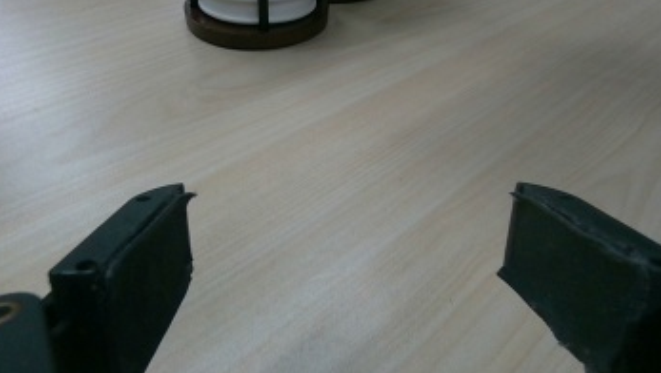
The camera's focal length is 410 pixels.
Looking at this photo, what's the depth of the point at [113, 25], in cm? It's 28.5 cm away.
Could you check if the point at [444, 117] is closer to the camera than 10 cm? no
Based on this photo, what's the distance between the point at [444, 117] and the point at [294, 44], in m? Close to 0.115 m.
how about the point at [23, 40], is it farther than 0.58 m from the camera no
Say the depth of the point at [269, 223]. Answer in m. Maybe 0.168 m.
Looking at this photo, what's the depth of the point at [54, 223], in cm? It's about 16.0 cm away.
